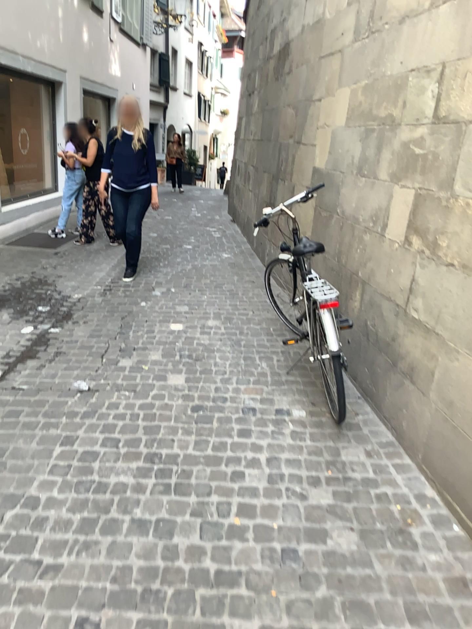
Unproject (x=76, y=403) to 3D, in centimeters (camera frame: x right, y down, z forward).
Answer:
(-89, 54, 292)

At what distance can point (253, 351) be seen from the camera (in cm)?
366

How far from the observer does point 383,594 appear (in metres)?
1.75

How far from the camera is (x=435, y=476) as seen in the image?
2.27m

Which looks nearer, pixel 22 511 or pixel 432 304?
pixel 22 511

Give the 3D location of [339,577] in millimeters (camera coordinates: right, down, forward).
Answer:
(364, 944, 1817)

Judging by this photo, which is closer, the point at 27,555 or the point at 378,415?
the point at 27,555

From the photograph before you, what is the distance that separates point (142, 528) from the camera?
2.01 m

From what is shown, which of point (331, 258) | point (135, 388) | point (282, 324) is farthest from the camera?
point (282, 324)

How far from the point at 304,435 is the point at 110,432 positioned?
99cm

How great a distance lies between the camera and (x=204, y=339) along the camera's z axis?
12.6 ft

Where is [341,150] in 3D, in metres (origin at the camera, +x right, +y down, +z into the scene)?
(0.75, -1.11, 3.65)

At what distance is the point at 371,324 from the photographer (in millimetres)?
3061

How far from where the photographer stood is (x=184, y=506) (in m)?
2.14

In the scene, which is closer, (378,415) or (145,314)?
(378,415)

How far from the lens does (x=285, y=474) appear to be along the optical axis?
236 centimetres

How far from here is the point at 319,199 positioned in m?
4.05

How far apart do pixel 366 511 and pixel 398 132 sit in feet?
6.36

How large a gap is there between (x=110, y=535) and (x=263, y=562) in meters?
0.58

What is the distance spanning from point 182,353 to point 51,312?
4.50 feet

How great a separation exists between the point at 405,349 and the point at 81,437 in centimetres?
168

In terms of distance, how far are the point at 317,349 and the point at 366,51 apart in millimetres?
1925

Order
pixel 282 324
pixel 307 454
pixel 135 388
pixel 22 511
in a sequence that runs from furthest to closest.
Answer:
pixel 282 324, pixel 135 388, pixel 307 454, pixel 22 511
